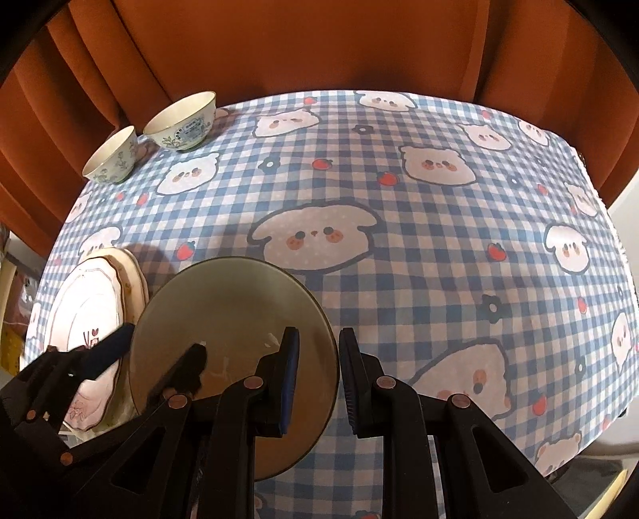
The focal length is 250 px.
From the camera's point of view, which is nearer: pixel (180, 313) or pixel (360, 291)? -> pixel (180, 313)
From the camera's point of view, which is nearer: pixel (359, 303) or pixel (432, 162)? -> pixel (359, 303)
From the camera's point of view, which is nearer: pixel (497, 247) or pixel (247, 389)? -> pixel (247, 389)
